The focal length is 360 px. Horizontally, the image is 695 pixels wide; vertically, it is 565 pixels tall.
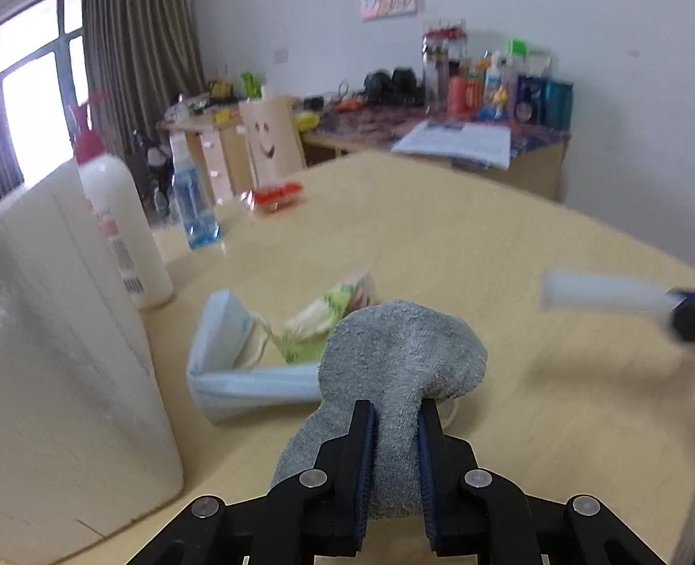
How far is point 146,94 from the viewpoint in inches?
102.68

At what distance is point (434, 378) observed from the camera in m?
0.118

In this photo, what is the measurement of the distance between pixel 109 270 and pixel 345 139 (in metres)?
0.625

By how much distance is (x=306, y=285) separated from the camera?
0.293m

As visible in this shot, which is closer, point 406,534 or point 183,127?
point 406,534

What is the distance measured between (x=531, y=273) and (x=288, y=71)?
6.527 feet

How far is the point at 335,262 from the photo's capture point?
1.043 ft

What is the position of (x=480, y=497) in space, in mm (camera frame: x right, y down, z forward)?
(29, 48, 65)

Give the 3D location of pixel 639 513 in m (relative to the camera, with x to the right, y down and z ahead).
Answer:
(0.144, 0.114, 0.103)

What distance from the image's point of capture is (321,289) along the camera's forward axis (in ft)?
0.938

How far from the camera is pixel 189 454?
0.575 feet

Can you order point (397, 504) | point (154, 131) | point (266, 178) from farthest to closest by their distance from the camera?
1. point (154, 131)
2. point (266, 178)
3. point (397, 504)

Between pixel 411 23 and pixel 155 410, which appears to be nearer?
pixel 155 410

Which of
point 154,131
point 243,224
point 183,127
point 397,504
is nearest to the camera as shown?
point 397,504

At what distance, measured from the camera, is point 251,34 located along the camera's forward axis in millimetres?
1894

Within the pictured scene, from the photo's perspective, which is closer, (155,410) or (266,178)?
(155,410)

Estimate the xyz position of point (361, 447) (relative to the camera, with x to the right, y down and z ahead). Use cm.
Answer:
(0.3, 4.5, 9.0)

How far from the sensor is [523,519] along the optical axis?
0.181 ft

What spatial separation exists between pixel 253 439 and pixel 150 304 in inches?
7.25

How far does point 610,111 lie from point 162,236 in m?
1.057

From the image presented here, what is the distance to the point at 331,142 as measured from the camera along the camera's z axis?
77.9 centimetres

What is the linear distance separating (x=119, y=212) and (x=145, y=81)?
3.433 m

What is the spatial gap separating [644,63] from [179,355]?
3.622ft
